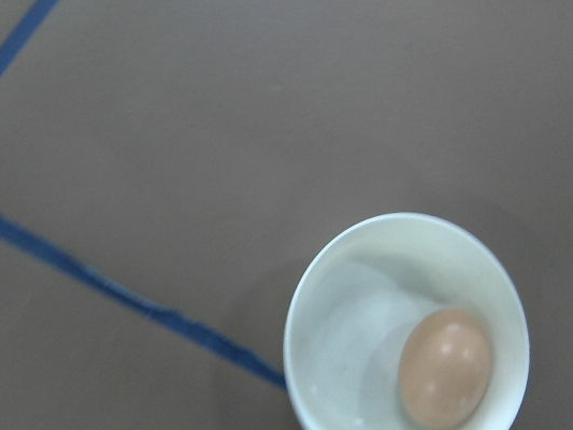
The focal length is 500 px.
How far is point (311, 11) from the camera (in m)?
0.30
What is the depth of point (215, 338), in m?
0.26
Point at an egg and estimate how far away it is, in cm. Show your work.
Pixel: (444, 369)
Edges: (400, 360), (489, 378)
Span in pixels = √((489 − 400)² + (378 − 360)²) = 91 px
Actual span ≈ 4.3 cm
Distance from the camera = focal length × actual span ÷ span in pixels = 500 × 4.3 ÷ 91 = 23.6 cm
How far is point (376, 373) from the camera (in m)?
0.26
